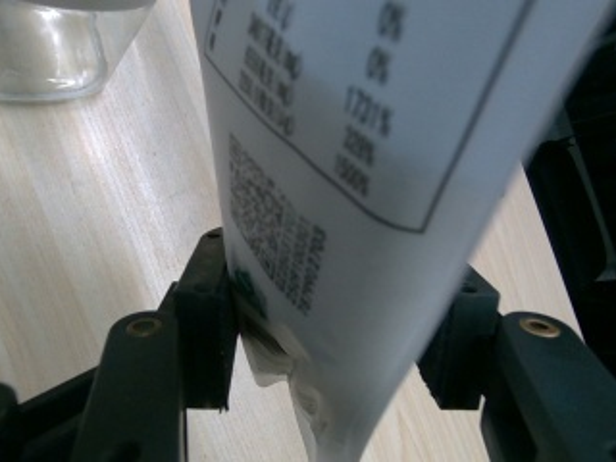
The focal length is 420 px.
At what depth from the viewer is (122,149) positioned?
189 millimetres

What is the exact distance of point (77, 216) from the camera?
17.0cm

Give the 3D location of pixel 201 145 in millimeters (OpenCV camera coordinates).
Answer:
(-57, -45, 218)

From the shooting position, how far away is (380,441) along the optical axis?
0.842 ft

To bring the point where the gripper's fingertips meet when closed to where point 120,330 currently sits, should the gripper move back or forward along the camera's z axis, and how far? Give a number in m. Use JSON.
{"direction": "back", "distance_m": 0.047}

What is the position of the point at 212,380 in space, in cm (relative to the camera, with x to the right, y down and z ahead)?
(-1.7, 2.7, 7.5)

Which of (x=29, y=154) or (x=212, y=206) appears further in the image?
(x=212, y=206)

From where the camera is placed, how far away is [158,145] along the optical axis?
202 millimetres

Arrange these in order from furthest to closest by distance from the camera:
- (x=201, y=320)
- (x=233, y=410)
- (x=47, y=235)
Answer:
(x=233, y=410), (x=47, y=235), (x=201, y=320)

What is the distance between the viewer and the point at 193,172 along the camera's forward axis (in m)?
0.21

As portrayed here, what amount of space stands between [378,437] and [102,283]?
18.6 cm

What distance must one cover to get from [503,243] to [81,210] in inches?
15.13

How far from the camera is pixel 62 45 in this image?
0.591 ft

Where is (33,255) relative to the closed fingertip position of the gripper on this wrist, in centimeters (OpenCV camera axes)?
(-10.9, 0.3, 4.4)

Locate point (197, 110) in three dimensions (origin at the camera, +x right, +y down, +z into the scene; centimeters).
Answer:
(-6.0, -6.5, 22.1)

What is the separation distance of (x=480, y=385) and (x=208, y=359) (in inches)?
1.95

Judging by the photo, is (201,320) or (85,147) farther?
(85,147)

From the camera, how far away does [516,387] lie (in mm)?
62

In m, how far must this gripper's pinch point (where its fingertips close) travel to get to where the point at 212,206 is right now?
0.12

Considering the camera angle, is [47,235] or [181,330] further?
[47,235]

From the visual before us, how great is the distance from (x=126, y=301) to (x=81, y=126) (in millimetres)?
80

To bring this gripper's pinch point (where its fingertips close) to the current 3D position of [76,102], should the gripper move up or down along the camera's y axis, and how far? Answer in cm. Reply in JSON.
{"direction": "up", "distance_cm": 6.4}

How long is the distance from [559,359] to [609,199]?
1.51m

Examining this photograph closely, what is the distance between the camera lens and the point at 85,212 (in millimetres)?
172

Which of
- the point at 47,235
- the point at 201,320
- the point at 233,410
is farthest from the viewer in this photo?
the point at 233,410

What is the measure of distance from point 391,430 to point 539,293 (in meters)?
0.28

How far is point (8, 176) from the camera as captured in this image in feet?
0.51
